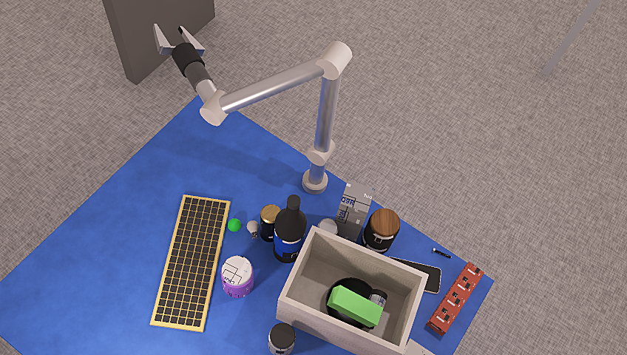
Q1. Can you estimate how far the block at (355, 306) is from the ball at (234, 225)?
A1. around 0.40 m

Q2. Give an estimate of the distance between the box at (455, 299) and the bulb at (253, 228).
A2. around 0.55 m

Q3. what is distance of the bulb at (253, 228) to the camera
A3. around 1.50 m

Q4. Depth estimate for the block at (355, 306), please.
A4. around 1.32 m

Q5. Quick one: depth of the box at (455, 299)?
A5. around 1.45 m

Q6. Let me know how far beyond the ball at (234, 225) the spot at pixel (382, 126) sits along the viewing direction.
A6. around 1.01 m

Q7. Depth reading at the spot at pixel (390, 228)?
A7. around 1.42 m

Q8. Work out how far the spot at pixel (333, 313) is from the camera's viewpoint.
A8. around 1.42 m

